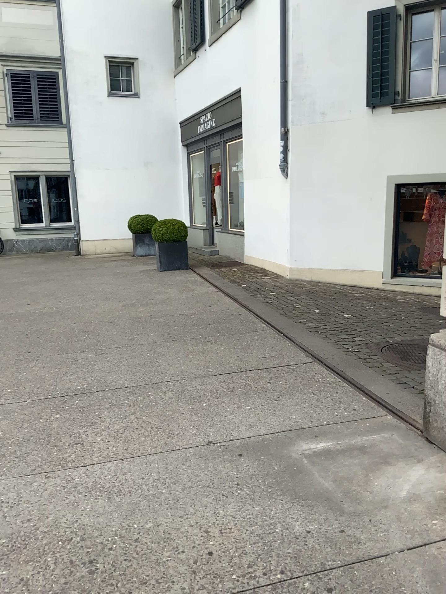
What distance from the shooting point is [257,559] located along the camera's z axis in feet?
6.49

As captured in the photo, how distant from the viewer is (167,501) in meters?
2.39

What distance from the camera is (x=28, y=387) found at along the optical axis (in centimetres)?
396

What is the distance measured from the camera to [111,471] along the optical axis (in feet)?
8.81

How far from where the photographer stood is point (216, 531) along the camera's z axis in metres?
2.15

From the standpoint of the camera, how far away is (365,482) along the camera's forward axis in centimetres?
245

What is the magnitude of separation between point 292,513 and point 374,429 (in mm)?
968

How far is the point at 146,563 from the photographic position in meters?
1.99

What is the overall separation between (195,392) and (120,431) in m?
0.74

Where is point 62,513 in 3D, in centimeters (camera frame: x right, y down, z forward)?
(-75, 105, 234)

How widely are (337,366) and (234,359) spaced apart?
2.95ft

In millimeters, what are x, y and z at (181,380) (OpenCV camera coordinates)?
(-327, 723, 3963)

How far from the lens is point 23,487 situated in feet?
8.44

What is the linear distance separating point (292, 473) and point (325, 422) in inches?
24.5

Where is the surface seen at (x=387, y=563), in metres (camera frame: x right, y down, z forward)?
(0.64, 1.06, 1.91)

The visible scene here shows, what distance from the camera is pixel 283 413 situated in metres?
3.29
